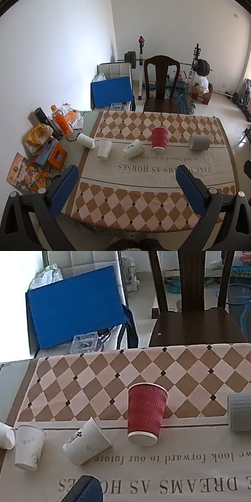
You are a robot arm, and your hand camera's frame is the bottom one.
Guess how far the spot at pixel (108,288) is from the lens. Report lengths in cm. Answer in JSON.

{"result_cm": 134.5}

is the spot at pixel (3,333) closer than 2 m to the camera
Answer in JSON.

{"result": true}

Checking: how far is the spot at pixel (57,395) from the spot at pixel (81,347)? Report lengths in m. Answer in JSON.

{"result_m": 0.571}

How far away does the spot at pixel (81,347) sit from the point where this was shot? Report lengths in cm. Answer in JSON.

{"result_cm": 131.8}

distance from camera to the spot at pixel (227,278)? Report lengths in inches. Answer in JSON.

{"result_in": 51.7}

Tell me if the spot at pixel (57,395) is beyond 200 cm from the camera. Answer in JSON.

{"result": false}

